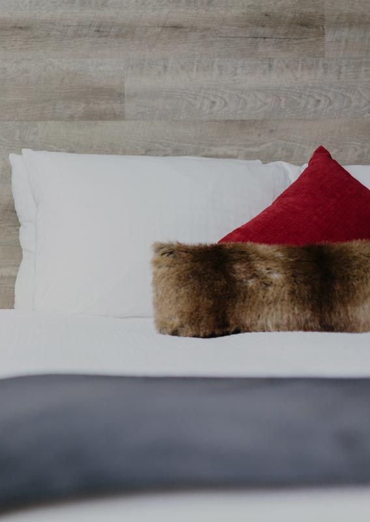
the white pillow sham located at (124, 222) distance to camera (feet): 6.6
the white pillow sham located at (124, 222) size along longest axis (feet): 2.4
